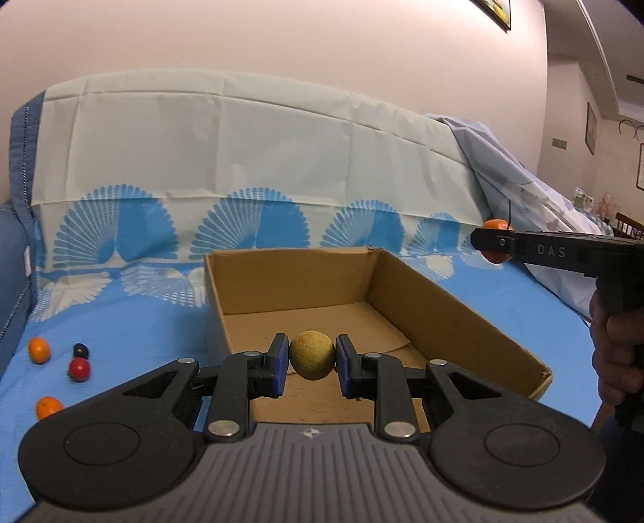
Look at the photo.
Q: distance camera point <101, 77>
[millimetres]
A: 401 millimetres
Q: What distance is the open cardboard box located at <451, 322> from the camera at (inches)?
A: 14.3 inches
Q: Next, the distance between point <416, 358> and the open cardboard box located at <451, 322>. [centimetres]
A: 7.5 centimetres
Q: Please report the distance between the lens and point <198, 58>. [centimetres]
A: 57.1 centimetres
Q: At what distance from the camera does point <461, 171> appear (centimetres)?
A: 91.7 centimetres
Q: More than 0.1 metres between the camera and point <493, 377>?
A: yes
